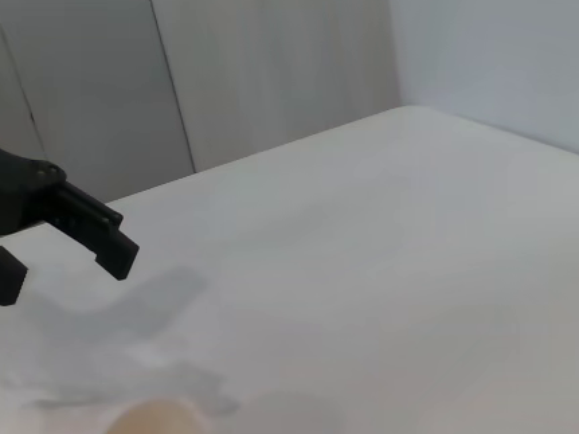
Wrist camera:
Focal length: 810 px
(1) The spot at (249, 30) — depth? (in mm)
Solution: About 1249 mm.
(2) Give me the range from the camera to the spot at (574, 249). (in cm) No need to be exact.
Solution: Maybe 55 cm.
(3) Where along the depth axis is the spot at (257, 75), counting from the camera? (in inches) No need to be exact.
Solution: 50 in from the camera.
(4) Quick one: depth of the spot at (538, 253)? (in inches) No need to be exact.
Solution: About 22 in.
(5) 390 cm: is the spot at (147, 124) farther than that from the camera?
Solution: no
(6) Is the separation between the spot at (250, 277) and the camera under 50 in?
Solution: yes
